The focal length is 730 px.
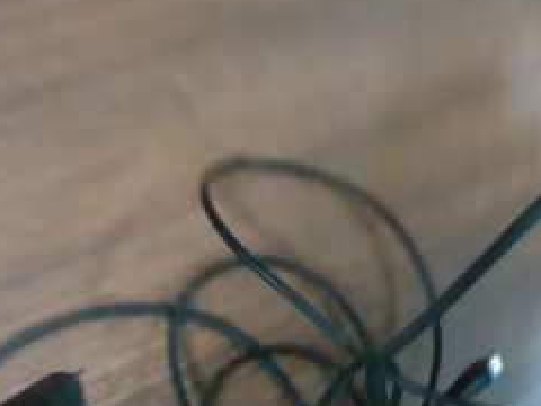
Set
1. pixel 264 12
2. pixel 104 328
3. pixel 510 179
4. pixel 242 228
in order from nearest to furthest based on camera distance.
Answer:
1. pixel 104 328
2. pixel 242 228
3. pixel 264 12
4. pixel 510 179

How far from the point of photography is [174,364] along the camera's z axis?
0.280 metres

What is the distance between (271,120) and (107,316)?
0.101 metres

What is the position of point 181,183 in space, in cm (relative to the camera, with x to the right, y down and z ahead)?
(-3.4, -0.8, 29.2)

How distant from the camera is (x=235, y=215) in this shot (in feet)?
0.973

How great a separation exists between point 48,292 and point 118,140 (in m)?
0.061

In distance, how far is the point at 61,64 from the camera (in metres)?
0.287

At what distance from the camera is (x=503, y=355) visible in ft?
1.058

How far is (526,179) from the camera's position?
344 mm

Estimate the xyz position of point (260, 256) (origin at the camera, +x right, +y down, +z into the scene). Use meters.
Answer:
(-0.003, 0.021, 0.297)

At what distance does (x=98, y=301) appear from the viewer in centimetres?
27.6

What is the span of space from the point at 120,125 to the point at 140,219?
0.037 m

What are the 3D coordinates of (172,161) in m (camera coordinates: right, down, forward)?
(-0.037, -0.017, 0.293)

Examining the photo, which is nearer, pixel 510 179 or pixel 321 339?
pixel 321 339

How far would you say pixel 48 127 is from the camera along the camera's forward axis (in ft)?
0.923

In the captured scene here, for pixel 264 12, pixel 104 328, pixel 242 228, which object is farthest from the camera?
pixel 264 12

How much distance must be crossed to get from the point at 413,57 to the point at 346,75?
3.8cm

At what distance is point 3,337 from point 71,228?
0.042 metres

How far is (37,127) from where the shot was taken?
0.280 m

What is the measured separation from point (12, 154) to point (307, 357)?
0.440ft

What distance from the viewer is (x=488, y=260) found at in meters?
0.329

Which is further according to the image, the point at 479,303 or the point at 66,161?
the point at 479,303

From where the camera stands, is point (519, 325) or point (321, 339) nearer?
point (321, 339)
